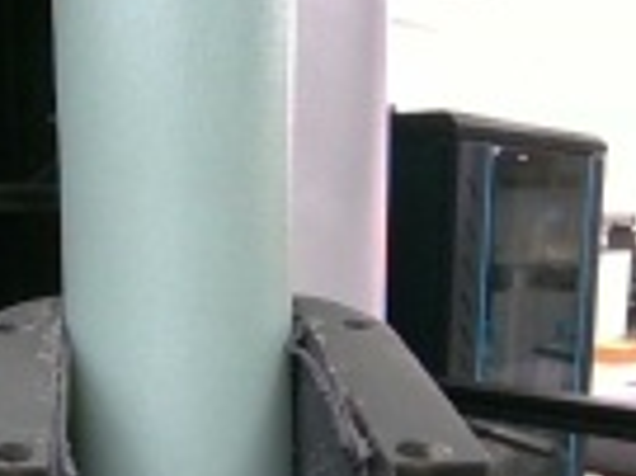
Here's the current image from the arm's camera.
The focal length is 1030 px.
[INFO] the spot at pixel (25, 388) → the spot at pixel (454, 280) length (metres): 1.45
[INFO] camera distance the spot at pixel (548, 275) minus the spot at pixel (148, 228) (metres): 1.74
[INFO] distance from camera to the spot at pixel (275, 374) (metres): 0.10
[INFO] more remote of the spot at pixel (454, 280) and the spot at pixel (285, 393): spot at pixel (454, 280)
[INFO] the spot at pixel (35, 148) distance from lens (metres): 1.40
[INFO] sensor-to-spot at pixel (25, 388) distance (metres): 0.08
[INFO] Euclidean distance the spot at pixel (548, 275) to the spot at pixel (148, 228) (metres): 1.78
